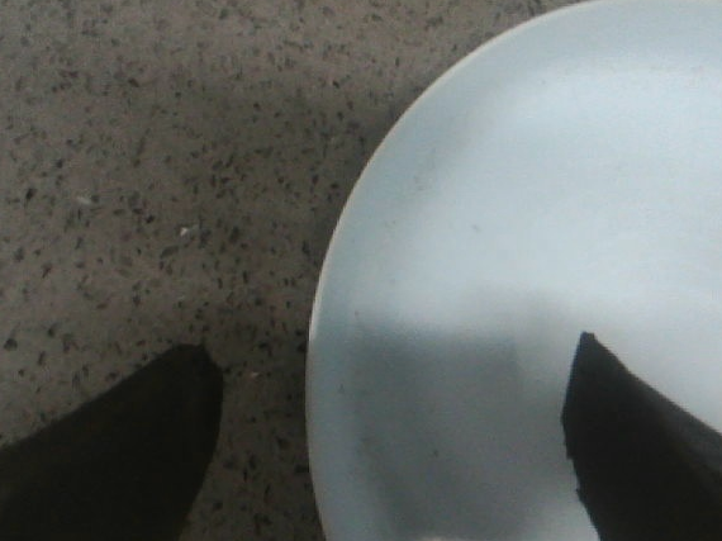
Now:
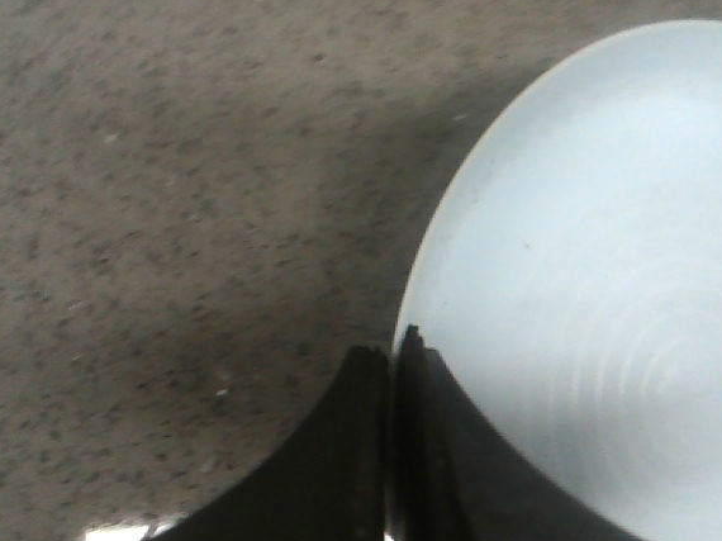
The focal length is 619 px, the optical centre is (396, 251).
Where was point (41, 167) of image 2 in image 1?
[159, 61]
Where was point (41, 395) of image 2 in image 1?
[130, 337]
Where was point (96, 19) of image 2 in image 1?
out of view
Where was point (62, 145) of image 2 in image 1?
[187, 37]
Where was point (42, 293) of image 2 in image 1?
[145, 212]
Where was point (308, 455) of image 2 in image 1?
on the gripper
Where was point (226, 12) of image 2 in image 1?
out of view
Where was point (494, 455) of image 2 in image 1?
on the gripper
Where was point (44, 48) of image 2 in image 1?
out of view
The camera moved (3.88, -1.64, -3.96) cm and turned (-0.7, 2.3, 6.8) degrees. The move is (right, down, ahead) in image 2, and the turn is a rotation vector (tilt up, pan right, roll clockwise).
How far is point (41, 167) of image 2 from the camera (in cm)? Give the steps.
In image 1: (159, 61)
Lens distortion: small
Corrected for the turn = (159, 61) rotated by (0.7, -2.3, -6.8) degrees = (107, 81)
Parallax in y = 81 - 167 = -86 px
Pixels from centre = 81 - 251 = -170 px
Depth = (focal length * move down - pixels from centre * move ahead) / parallax = (619 * (-1.64) - (-170) * (-3.96)) / (-86) = (-1015.16 - 673.2) / (-86) = -1688.36 / (-86) = 19.6 cm
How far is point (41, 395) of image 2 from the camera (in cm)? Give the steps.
In image 1: (130, 337)
Lens distortion: small
Corrected for the turn = (130, 337) rotated by (0.7, -2.3, -6.8) degrees = (113, 364)
Parallax in x = 113 - 41 = 72 px
Pixels from centre = 113 - 396 = -283 px
Depth = (focal length * move right - pixels from centre * move ahead) / parallax = (619 * 3.88 - (-283) * (-3.96)) / 72 = (2401.72 - 1120.68) / 72 = 1281.04 / 72 = 17.8 cm
